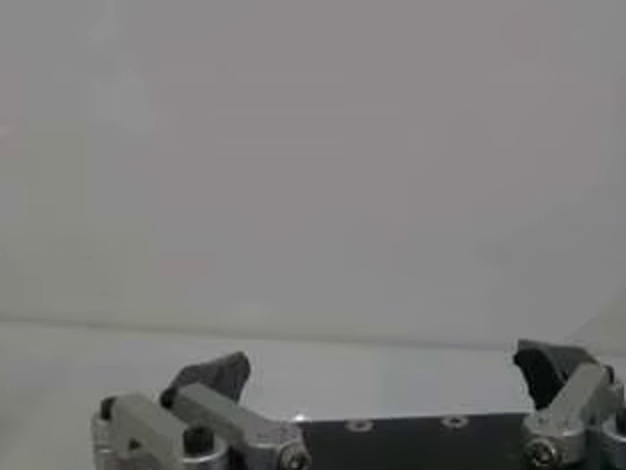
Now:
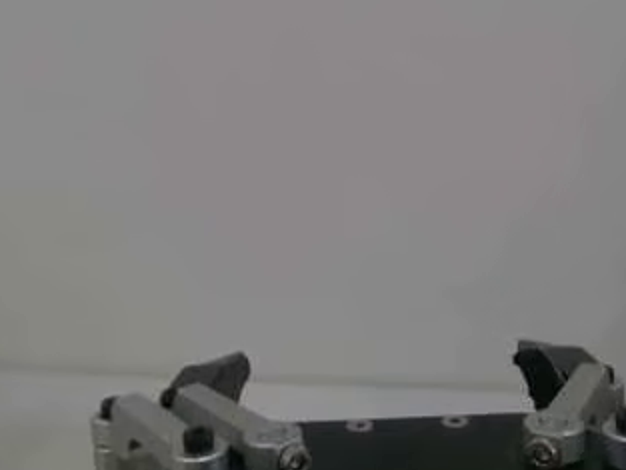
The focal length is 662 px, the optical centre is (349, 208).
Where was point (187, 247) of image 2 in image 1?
[199, 201]
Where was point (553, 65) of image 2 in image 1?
[575, 20]
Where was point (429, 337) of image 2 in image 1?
[442, 297]
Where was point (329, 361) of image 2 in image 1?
[340, 320]
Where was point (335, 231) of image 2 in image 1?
[350, 187]
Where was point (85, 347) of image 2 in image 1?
[93, 302]
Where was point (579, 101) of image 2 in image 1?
[600, 58]
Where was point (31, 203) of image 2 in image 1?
[41, 154]
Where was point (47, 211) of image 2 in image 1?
[57, 162]
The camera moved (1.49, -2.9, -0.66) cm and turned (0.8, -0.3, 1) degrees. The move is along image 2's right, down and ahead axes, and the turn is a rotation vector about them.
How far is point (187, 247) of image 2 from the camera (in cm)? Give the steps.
In image 1: (199, 201)
Lens distortion: small
With the camera's turn undone = (199, 201) rotated by (-0.8, 0.3, -1) degrees = (203, 213)
Parallax in y = 213 - 247 = -34 px
Pixels from centre = 213 - 208 = 5 px
Depth = (focal length × move down - pixels from centre × move ahead) / parallax = (662 × (-2.9) - 5 × (-0.66)) / (-34) = (-1919.8 - (-3.3)) / (-34) = -1916.5 / (-34) = 56.4 cm
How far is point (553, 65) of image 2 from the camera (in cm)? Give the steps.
In image 1: (575, 20)
Lens distortion: small
With the camera's turn undone = (575, 20) rotated by (-0.8, 0.3, -1) degrees = (575, 26)
Parallax in y = 26 - 65 = -39 px
Pixels from centre = 26 - 208 = -182 px
Depth = (focal length × move down - pixels from centre × move ahead) / parallax = (662 × (-2.9) - (-182) × (-0.66)) / (-39) = (-1919.8 - 120.12) / (-39) = -2039.92 / (-39) = 52.3 cm
